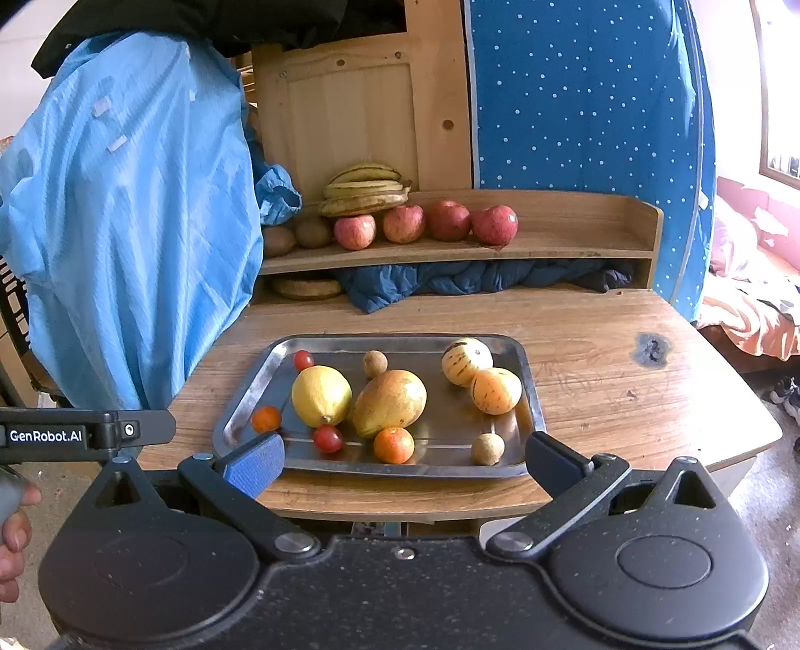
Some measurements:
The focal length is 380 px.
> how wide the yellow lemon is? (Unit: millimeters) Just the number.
54
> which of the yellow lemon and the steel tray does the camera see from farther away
steel tray
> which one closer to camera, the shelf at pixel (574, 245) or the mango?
mango
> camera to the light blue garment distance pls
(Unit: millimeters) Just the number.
325
